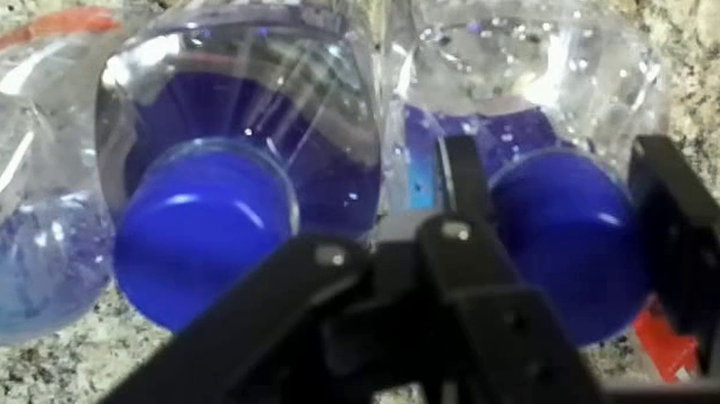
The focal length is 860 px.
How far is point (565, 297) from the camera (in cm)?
15.0
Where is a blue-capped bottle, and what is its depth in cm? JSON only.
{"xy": [246, 169], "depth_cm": 15.5}
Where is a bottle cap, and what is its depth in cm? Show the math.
Pixel: (204, 226)
Endpoints: (119, 288), (267, 162)
Size in the image = sqrt((267 - 119)^2 + (288 - 162)^2) = 194 px
True size ≈ 3.3 cm
Depth = focal length * true size / size in the image = 860 * 3.3 / 194 = 14.6 cm
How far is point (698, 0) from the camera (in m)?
0.323
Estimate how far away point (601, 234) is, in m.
0.146
